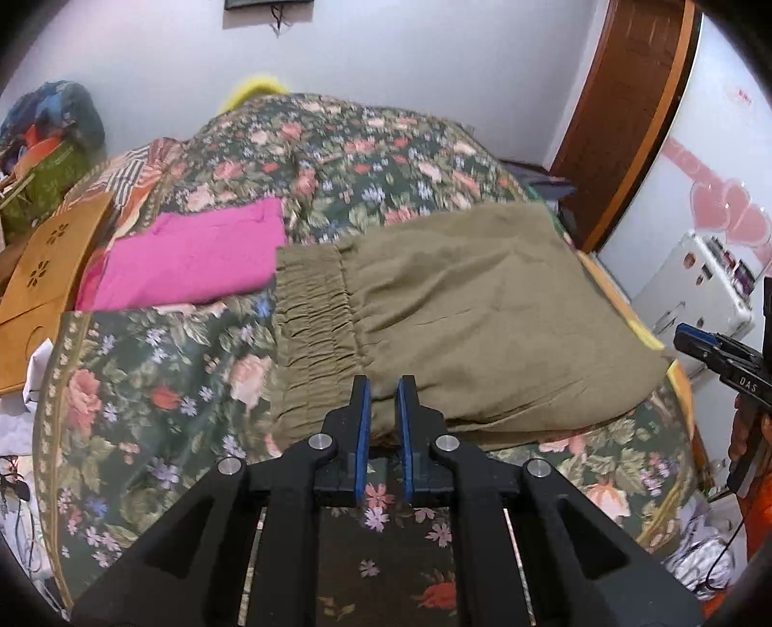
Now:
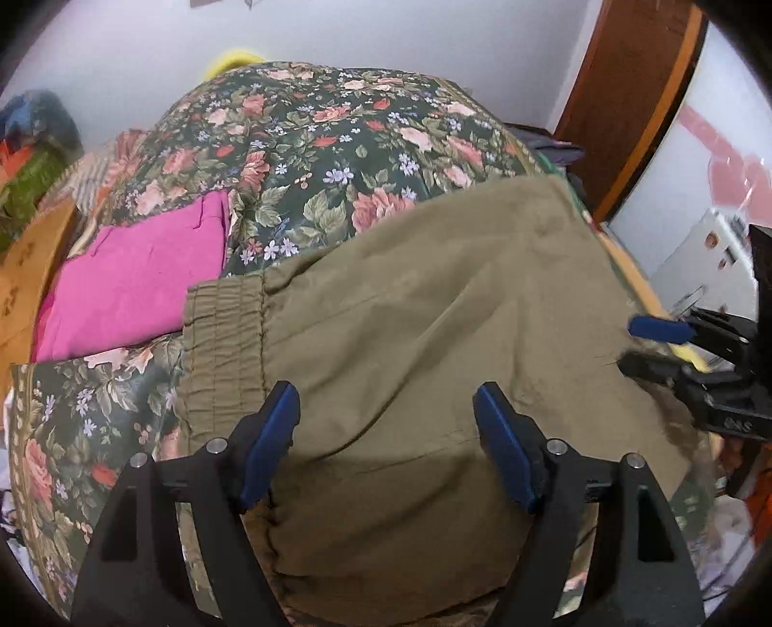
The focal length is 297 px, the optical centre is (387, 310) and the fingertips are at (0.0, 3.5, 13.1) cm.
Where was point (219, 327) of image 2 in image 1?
[308, 269]
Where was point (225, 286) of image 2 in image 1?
[306, 249]
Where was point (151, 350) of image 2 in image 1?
[223, 302]
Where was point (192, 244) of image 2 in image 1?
[256, 233]
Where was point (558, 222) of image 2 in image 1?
[539, 235]
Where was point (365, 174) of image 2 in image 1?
[392, 195]
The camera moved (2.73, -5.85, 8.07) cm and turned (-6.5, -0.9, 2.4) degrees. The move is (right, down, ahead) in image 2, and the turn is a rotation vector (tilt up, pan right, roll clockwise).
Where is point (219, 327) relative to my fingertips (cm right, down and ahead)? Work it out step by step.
Match in image 1: (308, 269)
Lens distortion: too large to triangulate
Depth ≈ 14.3 cm
Right of the camera ≈ -9.1 cm
Down from the camera ≈ 0.9 cm
Offset = (right, down, depth) - fingertips = (-9.1, 0.9, 14.3) - (0.0, 3.5, 13.1) = (-9.1, -2.6, 1.2) cm
Is that point where the fingertips would close? no
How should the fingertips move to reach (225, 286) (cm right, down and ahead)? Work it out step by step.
Match in image 1: (306, 249)
Lens distortion: too large to triangulate
Depth ≈ 16.2 cm
Right of the camera ≈ -9.9 cm
Down from the camera ≈ -1.5 cm
Offset = (right, down, depth) - fingertips = (-9.9, -1.5, 16.2) - (0.0, 3.5, 13.1) = (-9.9, -5.0, 3.1) cm
Is that point where the fingertips would close? no
